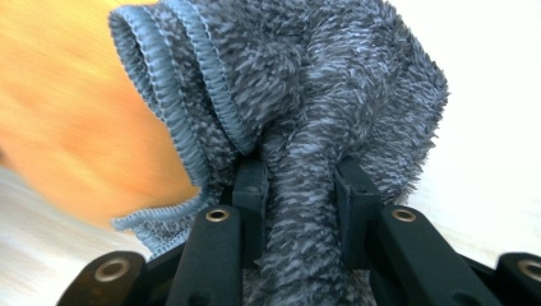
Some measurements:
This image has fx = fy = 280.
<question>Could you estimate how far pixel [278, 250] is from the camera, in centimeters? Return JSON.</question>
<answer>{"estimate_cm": 7.6}</answer>
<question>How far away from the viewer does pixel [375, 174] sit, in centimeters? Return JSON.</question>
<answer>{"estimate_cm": 9.7}</answer>
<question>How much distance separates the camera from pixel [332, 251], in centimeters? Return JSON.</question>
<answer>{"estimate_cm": 7.6}</answer>
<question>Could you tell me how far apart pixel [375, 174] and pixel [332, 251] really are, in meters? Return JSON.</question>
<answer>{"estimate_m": 0.034}</answer>
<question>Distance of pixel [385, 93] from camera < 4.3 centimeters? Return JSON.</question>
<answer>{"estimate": false}</answer>
